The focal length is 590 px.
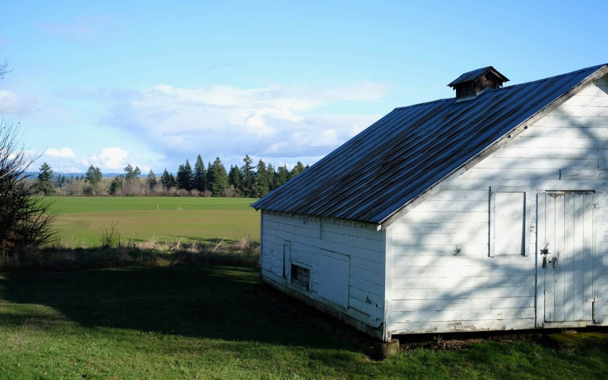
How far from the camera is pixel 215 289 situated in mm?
20203

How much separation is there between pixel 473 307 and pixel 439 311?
70 centimetres

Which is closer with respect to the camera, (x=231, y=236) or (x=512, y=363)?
(x=512, y=363)

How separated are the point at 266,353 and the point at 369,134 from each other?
9.71m

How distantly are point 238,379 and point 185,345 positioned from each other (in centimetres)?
286

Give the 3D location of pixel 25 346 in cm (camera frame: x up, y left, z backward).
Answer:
(-301, 536, -1131)

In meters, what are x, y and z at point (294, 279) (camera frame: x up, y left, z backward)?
(-2.48, 0.27, -16.25)

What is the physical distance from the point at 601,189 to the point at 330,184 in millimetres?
6803

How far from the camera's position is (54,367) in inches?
388

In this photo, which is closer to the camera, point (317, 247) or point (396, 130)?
point (317, 247)

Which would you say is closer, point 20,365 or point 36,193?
point 20,365

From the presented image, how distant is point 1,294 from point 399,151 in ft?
44.6

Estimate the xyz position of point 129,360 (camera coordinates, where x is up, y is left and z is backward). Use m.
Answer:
(-3.14, 3.21, -10.80)

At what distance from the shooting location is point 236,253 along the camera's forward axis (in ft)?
93.7

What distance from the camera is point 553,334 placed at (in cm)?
1173

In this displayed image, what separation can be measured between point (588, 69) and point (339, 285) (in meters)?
7.00

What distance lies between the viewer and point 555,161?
12.0 m

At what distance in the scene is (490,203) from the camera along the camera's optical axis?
38.2 ft

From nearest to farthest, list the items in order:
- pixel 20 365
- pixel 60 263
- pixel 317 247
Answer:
pixel 20 365 → pixel 317 247 → pixel 60 263

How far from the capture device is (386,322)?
11.1m

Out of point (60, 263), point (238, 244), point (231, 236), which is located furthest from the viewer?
point (231, 236)

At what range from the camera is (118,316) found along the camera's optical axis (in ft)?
50.3

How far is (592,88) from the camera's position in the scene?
39.7ft
